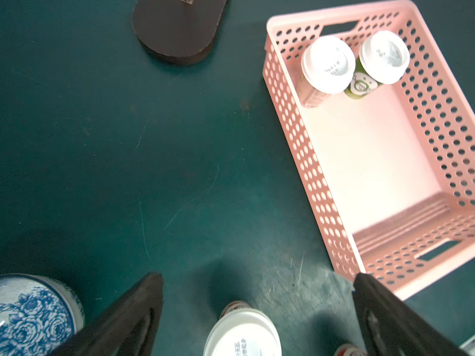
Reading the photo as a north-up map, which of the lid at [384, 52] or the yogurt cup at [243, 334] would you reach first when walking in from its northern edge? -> the lid
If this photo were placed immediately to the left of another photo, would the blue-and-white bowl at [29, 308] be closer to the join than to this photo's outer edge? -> no
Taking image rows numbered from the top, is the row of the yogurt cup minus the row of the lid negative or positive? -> positive
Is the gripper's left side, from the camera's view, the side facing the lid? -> no
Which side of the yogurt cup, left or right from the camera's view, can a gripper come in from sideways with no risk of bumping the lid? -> left
